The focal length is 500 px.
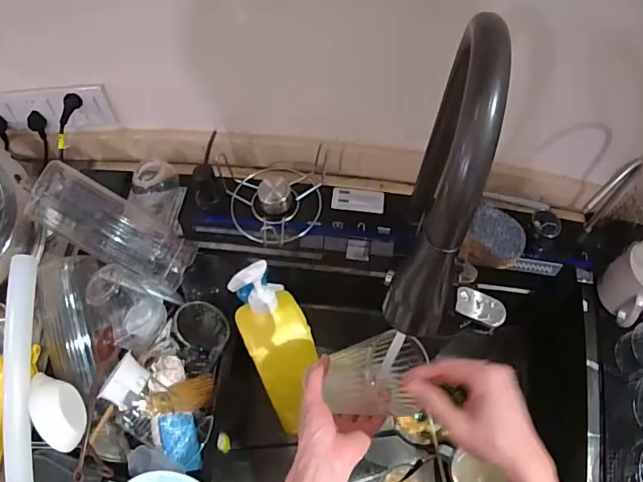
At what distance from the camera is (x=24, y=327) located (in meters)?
0.498

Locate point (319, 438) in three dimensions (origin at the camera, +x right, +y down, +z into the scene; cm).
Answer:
(-0.2, 17.8, 42.2)

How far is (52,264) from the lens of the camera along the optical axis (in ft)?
1.770

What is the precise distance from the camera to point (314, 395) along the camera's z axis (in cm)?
46.4

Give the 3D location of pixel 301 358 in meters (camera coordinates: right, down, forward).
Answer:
(-0.025, 0.145, 0.601)

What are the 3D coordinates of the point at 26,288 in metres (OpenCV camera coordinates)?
(-0.350, 0.046, 0.508)

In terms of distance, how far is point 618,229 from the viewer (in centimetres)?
62.6

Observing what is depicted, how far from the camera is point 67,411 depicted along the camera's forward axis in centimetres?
46.0

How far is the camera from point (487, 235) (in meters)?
0.593

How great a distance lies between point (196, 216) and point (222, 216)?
35 mm

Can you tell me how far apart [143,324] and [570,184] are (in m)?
0.625

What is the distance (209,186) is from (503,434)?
449 millimetres

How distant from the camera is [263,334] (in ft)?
1.933

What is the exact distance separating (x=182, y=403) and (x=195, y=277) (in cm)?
17.2

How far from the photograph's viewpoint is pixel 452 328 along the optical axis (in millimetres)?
584

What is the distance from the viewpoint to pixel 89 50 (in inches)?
20.94

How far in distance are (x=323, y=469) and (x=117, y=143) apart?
0.536m
